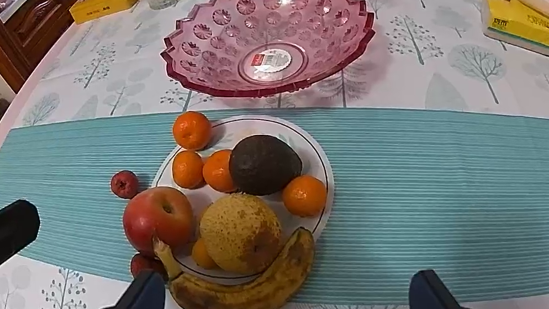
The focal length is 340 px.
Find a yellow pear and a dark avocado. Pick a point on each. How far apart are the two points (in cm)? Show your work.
Yellow pear: at (240, 233), depth ≈ 25.4 cm
Dark avocado: at (265, 165), depth ≈ 29.3 cm
Offset across the image ≈ 5.6 cm
Depth offset = 29.3 − 25.4 = 3.9 cm
Total distance = √(offset across the image² + depth offset²) = √(5.6² + 3.9²) = 6.8 cm
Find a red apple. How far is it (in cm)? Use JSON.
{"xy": [157, 218], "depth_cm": 28.2}
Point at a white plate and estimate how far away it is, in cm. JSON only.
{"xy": [319, 158], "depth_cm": 36.1}
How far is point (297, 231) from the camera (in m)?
0.29
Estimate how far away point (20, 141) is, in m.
0.46
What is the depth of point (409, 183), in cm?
33.2
